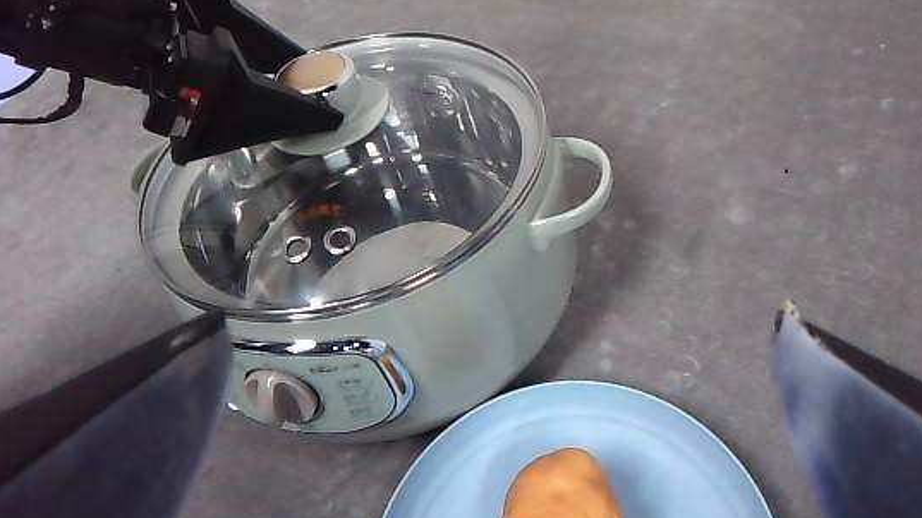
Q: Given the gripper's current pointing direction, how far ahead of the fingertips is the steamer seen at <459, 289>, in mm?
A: 225
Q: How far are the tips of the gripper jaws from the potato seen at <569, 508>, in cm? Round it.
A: 26
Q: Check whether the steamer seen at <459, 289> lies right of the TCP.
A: No
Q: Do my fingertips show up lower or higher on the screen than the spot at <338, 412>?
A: Higher
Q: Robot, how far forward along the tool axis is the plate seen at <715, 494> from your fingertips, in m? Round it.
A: 0.20
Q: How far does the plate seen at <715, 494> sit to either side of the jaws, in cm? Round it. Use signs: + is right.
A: 11
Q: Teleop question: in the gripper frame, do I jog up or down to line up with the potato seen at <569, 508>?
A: down
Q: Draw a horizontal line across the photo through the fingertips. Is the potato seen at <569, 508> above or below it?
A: Below
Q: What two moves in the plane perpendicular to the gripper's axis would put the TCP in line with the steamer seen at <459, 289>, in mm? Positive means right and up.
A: [-22, -118]
